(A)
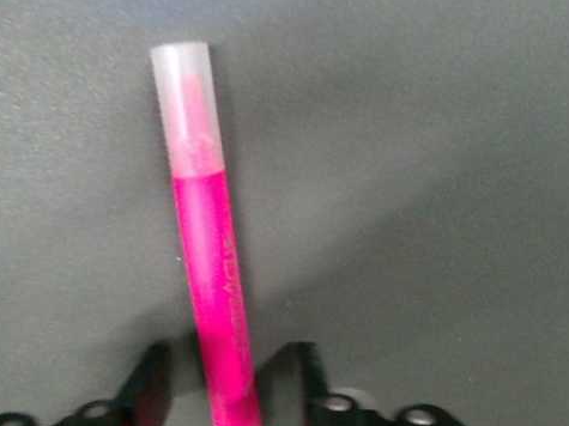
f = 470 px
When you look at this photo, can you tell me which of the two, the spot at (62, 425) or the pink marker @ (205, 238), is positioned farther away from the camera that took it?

pink marker @ (205, 238)

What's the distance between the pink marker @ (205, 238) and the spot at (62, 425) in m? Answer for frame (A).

0.062

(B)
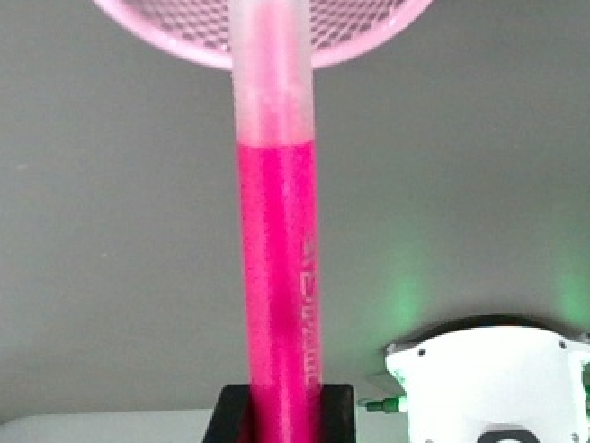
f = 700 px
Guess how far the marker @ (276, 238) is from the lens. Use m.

0.140

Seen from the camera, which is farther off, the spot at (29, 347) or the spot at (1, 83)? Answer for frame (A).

spot at (29, 347)

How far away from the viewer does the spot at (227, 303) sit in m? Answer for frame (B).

0.569

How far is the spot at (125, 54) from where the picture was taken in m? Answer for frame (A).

0.132

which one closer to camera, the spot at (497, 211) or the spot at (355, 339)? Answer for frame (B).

spot at (497, 211)

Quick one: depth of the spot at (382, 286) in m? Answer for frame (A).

0.162

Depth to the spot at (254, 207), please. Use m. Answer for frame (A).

0.149

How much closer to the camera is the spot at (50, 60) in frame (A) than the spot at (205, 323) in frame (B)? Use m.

0.475

